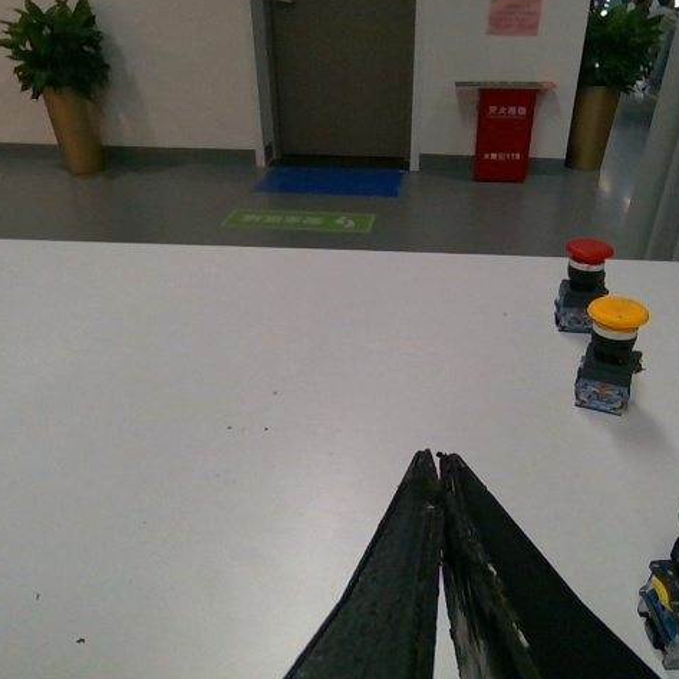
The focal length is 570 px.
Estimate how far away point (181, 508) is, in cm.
32.0
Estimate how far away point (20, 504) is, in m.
0.322
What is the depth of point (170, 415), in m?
0.390
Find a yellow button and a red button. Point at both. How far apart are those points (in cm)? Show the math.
Yellow button: at (620, 313), depth ~ 36.3 cm
Red button: at (592, 251), depth ~ 46.0 cm
Gap in the image plane ~ 5.7 cm
Depth gap = 46.0 - 36.3 = 9.7 cm
Distance = sqrt(gap in the image plane**2 + depth gap**2) = sqrt(5.7**2 + 9.7**2) = 11.3 cm
